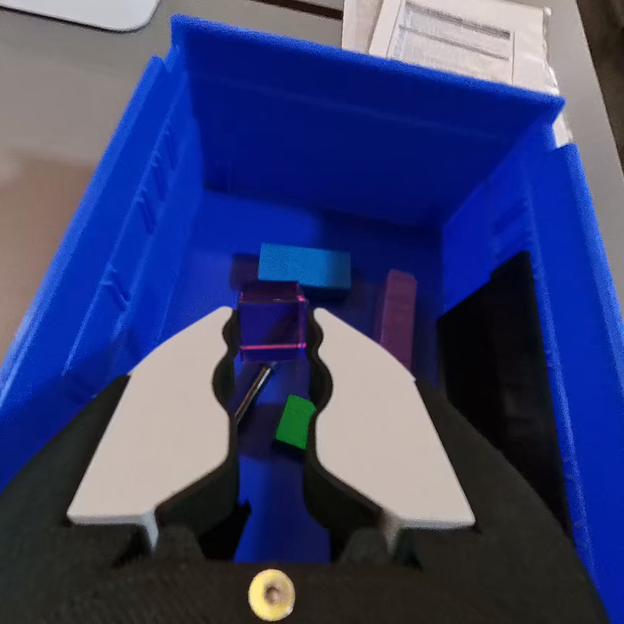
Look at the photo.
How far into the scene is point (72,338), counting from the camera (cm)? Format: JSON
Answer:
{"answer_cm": 13.3}
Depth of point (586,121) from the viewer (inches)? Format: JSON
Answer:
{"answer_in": 15.9}
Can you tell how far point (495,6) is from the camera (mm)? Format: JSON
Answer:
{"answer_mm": 473}
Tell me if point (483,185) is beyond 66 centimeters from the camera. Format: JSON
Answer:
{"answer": false}
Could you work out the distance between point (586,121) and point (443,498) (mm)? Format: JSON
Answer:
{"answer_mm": 461}
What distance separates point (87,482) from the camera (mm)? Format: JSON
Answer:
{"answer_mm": 63}
